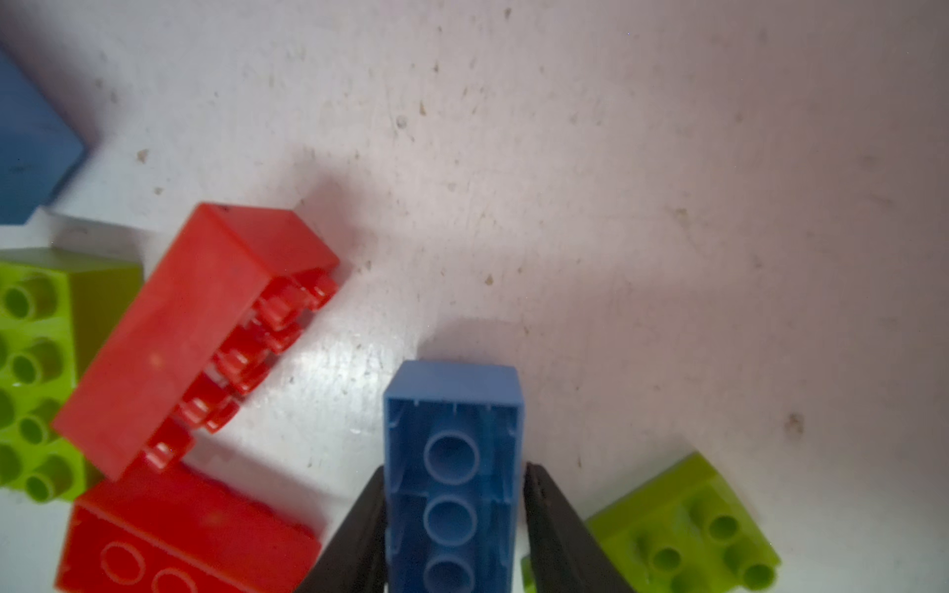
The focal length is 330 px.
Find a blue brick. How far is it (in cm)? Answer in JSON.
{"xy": [436, 495], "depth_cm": 7.5}
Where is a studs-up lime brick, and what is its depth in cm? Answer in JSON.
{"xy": [680, 538], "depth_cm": 8.9}
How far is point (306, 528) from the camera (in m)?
0.111
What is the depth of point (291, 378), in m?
0.102
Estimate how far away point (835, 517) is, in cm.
9.5
